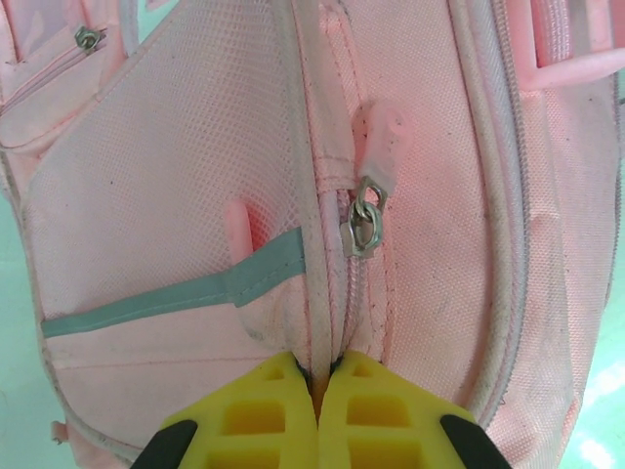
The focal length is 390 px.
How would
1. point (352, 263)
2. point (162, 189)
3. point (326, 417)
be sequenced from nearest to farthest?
1. point (326, 417)
2. point (352, 263)
3. point (162, 189)

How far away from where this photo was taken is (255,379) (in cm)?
7.8

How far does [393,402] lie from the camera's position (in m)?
0.071

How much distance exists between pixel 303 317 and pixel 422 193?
4.9 cm

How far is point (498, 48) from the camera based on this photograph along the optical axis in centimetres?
10.8

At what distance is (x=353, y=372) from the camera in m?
0.080

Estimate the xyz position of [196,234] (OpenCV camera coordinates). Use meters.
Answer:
(-0.038, 0.000, 0.124)

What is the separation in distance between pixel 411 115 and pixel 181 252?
3.40 inches

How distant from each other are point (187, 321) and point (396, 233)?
7.8cm

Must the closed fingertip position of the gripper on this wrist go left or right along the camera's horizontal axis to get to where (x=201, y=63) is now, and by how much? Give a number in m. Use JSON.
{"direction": "left", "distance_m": 0.034}

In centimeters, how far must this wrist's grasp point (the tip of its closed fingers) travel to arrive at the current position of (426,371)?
3.1

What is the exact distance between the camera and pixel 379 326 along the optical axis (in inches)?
3.85

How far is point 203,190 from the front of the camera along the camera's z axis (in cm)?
11.9

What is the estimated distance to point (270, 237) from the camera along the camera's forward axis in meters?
0.099

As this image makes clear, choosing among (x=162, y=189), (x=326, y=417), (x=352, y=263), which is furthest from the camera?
(x=162, y=189)

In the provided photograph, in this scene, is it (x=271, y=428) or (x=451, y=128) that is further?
(x=451, y=128)

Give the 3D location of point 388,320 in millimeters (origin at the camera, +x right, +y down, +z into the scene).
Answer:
(20, 23, 100)

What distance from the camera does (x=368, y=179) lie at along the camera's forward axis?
0.093m

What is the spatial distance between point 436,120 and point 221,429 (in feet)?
0.302

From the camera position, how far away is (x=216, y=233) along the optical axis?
0.117m

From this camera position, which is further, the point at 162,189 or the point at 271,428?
the point at 162,189

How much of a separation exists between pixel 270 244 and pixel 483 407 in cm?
7.5

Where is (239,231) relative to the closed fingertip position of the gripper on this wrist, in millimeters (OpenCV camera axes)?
(-22, -36, 16)

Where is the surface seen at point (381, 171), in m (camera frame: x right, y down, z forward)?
(0.017, -0.016, 0.097)

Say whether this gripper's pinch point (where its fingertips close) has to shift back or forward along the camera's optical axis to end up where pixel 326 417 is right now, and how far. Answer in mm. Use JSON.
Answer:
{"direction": "back", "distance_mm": 30}

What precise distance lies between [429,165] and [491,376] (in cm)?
6.2
